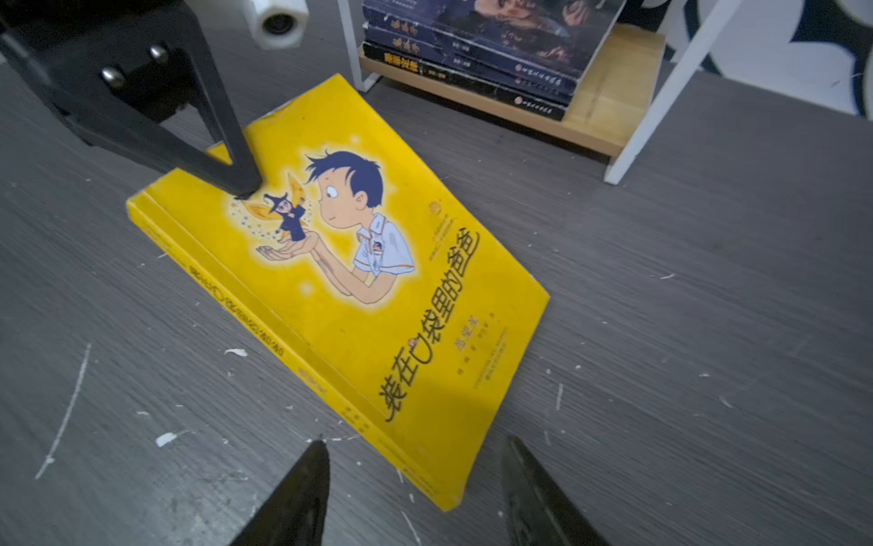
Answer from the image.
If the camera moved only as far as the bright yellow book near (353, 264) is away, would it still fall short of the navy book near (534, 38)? yes
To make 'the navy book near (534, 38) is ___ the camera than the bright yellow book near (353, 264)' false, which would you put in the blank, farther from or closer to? closer to
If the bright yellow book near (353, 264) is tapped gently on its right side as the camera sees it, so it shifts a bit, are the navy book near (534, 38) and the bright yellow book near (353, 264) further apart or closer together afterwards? further apart
